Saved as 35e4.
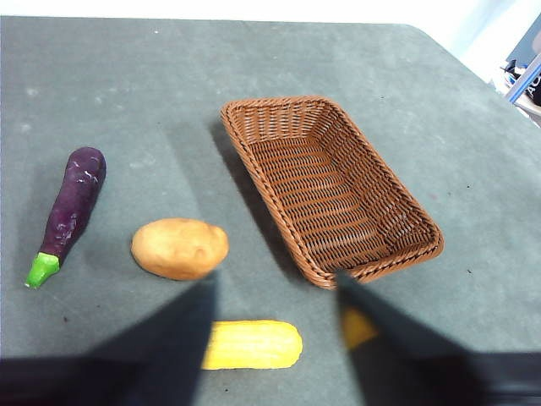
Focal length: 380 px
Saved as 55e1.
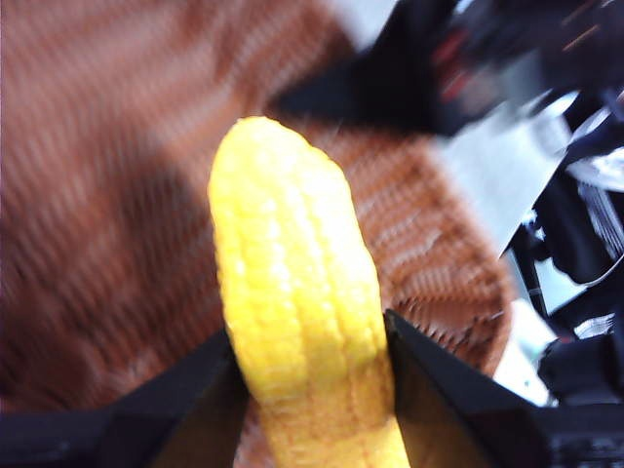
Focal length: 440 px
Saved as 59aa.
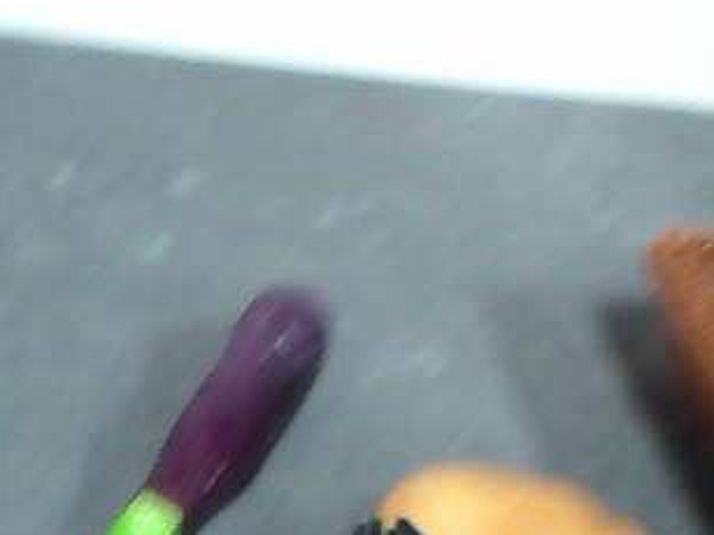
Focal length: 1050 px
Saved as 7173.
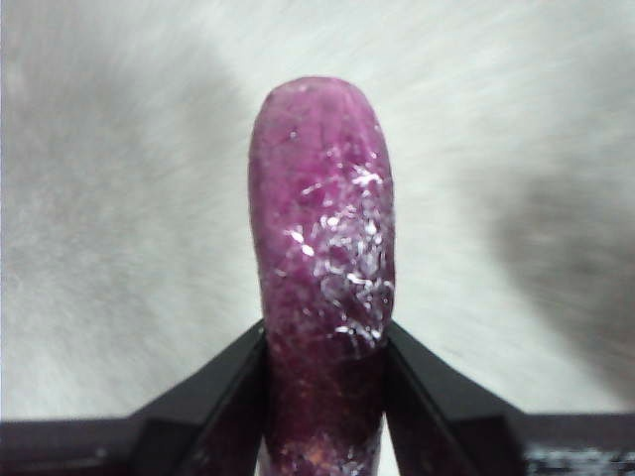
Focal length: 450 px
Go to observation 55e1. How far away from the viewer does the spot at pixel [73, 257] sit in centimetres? 22.2
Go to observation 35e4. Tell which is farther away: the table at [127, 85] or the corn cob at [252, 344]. table
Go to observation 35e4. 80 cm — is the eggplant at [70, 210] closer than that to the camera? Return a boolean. true
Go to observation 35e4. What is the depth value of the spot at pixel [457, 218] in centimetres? 59.1
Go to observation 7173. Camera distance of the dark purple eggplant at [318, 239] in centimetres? 9.2
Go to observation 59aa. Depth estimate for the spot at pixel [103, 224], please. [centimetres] 54.7
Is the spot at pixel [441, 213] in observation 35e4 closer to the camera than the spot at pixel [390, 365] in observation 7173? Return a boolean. false
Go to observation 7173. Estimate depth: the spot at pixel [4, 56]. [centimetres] 24.9
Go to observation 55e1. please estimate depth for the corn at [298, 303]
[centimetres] 11.4
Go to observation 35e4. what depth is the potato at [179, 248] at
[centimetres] 36.1
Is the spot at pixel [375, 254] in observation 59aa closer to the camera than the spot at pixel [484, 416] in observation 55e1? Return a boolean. false
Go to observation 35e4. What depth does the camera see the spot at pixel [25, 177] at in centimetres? 42.8
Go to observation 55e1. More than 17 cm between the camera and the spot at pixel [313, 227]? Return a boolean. false
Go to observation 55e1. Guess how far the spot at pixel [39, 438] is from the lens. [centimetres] 6.7
